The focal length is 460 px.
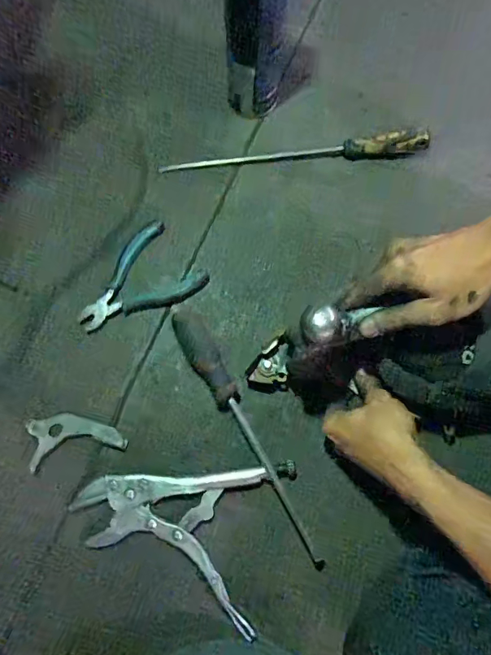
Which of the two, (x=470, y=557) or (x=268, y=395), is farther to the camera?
(x=268, y=395)

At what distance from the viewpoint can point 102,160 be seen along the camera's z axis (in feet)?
1.826

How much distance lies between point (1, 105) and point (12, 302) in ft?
0.799

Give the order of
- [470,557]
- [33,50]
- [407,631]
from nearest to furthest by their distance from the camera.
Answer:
[470,557], [407,631], [33,50]

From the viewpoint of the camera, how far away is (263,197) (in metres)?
0.580

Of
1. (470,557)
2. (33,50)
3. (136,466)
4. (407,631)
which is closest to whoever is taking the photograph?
(470,557)

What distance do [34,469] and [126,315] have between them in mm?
193

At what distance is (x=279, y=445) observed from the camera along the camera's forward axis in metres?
0.497

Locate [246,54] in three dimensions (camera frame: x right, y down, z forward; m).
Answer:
(0.001, -0.315, 0.526)

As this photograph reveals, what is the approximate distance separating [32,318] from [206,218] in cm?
24.2

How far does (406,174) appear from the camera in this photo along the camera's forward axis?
592mm

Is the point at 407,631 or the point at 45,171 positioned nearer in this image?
the point at 407,631

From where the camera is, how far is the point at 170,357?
53.3cm

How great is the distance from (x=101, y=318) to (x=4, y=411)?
5.90 inches

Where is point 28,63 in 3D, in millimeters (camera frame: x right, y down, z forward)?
(-264, -320, 554)

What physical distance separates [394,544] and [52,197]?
0.542m

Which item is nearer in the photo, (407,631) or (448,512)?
(448,512)

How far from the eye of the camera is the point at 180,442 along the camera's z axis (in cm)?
50.8

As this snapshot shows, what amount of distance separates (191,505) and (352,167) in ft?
1.489

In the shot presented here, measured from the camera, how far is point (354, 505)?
18.57 inches

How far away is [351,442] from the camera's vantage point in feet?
1.348

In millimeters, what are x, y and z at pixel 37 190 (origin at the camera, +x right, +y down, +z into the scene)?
(-252, -166, 555)

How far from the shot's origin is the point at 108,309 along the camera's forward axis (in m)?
0.532
